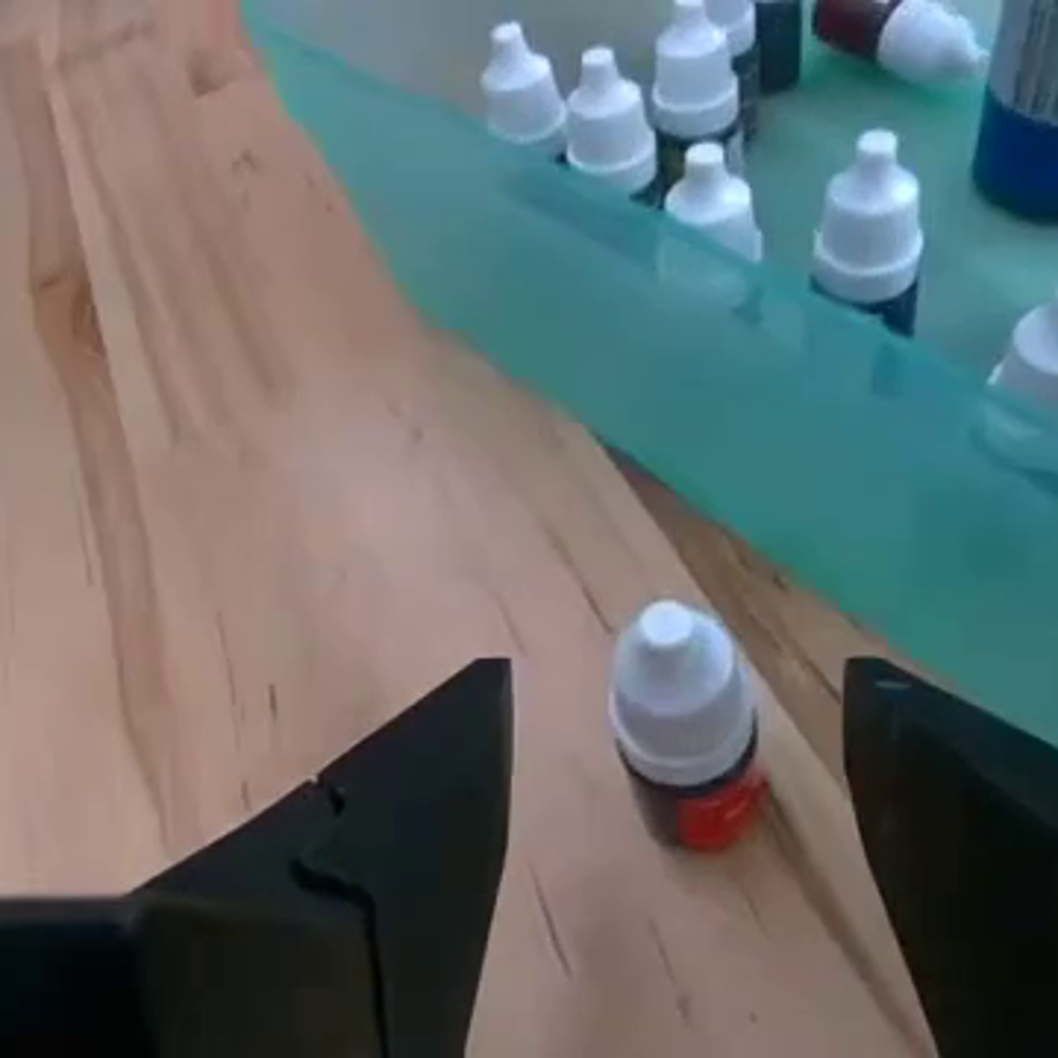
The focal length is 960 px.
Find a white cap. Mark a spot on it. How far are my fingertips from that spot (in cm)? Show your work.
Where the fingertips would meet: pixel (692, 697), depth ≈ 10.9 cm
White cap: pixel (683, 709), depth ≈ 11.2 cm
Ahead = object depth - fingertip depth = 11.2 - 10.9 = 0.3 cm
Right of the fingertips ≈ -0.1 cm
Down from the fingertips ≈ 0.2 cm
Total distance = √(ahead² + right² + down²) = √(0.3² + (-0.1)² + 0.2²) = 0.4 cm
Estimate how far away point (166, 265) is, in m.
0.252
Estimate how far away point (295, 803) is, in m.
0.070
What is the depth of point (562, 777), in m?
0.150
